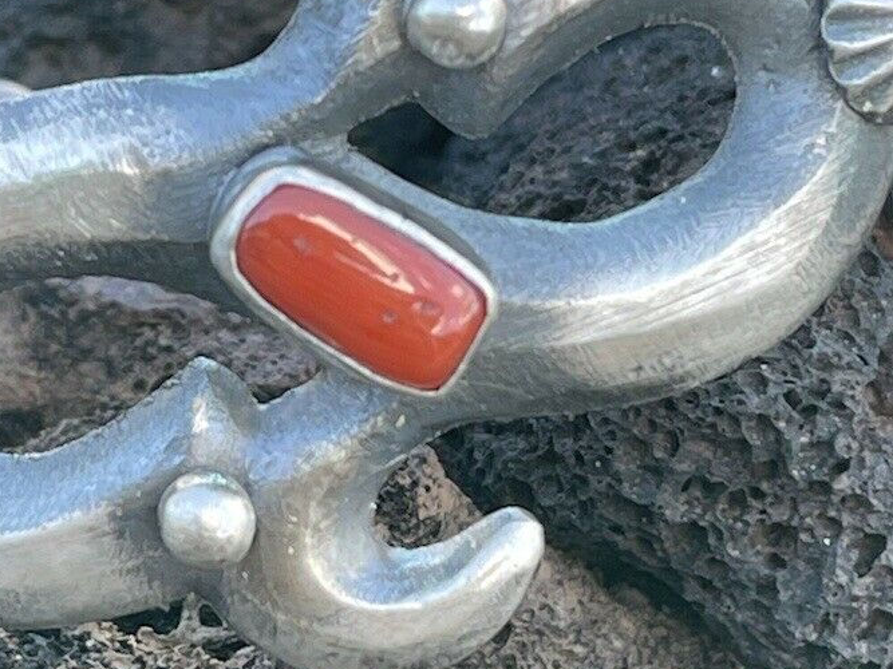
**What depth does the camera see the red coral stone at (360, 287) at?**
about 12.6 cm

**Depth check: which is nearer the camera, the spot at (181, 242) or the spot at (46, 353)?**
the spot at (181, 242)

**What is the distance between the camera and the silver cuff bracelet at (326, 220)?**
about 12.6 cm

